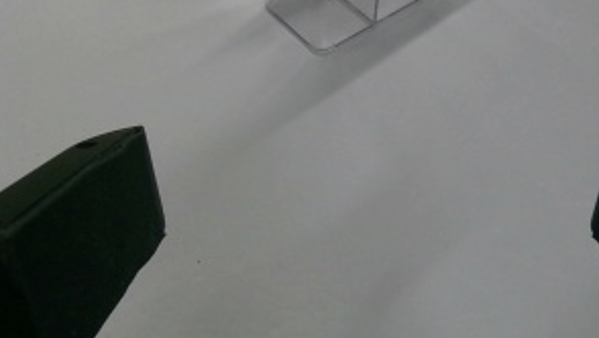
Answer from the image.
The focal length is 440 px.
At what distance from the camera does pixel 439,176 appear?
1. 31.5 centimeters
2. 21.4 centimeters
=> 2
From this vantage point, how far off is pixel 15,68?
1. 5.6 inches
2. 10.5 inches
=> 2
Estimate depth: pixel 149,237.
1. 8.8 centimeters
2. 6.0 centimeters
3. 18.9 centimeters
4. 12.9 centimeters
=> 1
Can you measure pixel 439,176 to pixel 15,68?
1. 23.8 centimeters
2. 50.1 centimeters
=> 1
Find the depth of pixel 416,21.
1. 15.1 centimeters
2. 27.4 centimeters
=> 2
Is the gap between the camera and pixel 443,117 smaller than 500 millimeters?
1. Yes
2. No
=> 1
